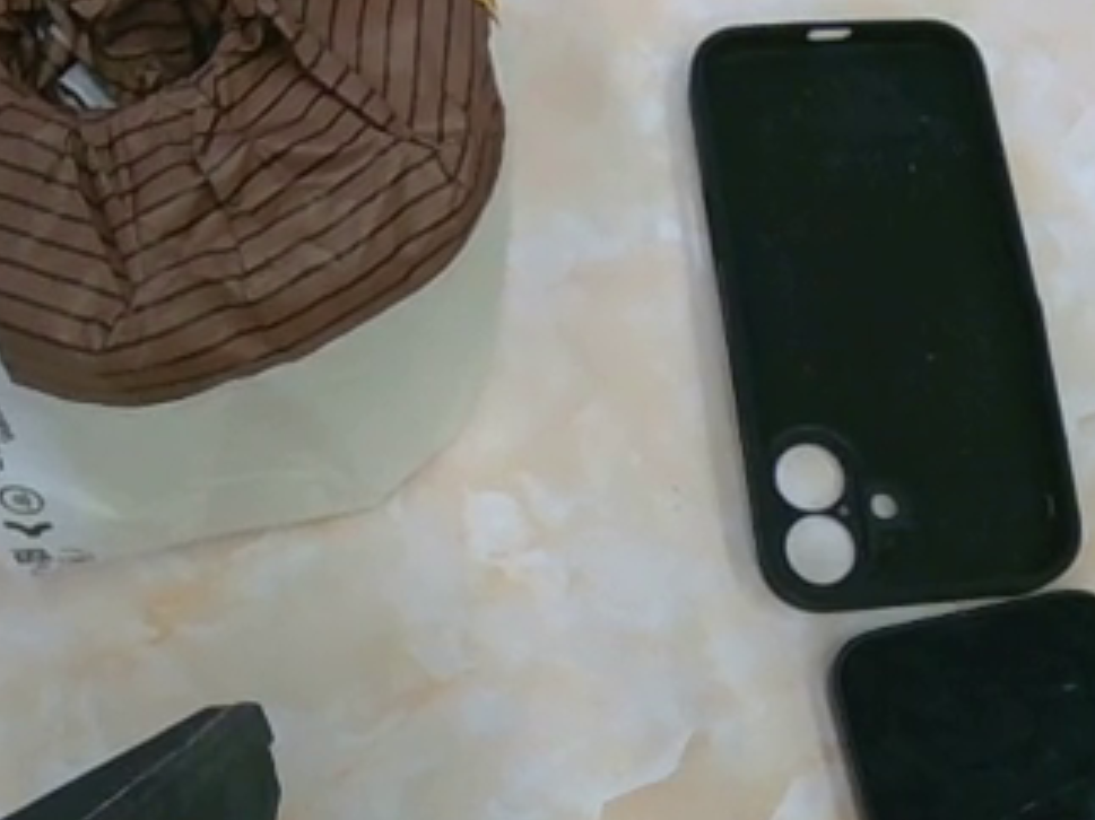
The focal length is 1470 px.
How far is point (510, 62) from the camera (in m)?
0.371
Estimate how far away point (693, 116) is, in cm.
36.7
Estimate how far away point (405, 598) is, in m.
0.330
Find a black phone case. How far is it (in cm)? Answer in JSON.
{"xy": [940, 428], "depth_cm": 35.1}
